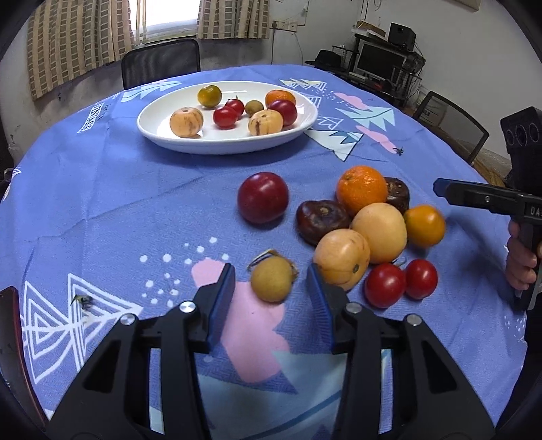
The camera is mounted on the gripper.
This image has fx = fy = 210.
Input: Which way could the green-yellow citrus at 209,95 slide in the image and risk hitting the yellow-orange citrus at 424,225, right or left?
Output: Right
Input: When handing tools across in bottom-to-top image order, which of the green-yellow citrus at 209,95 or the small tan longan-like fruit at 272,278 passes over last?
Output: The green-yellow citrus
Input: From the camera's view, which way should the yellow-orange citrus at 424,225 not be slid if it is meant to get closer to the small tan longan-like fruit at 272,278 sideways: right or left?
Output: Right
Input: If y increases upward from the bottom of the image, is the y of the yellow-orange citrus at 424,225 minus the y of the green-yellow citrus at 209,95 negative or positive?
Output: Negative
